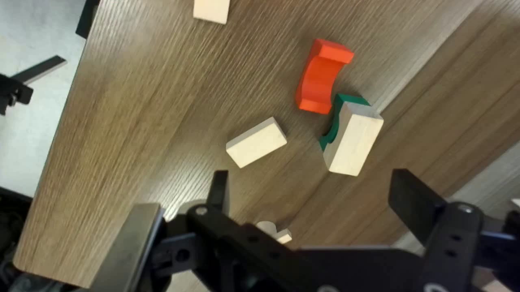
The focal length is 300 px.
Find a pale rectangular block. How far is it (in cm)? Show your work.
Position in the image: (256, 142)
Edges: (231, 157), (281, 129)
Apparent size = √((281 − 231)² + (157 − 129)²) = 57 px
Real size ≈ 6.2 cm
Depth = focal length × real size ÷ apparent size = 300 × 6.2 ÷ 57 = 32.6 cm
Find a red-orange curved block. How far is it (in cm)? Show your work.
Position in the image: (318, 80)
Edges: (311, 111), (335, 42)
Apparent size = √((335 − 311)² + (111 − 42)²) = 73 px
Real size ≈ 6.4 cm
Depth = focal length × real size ÷ apparent size = 300 × 6.4 ÷ 73 = 26.3 cm
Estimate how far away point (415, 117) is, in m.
0.323
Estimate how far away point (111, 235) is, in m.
0.390
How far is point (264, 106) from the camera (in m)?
0.306
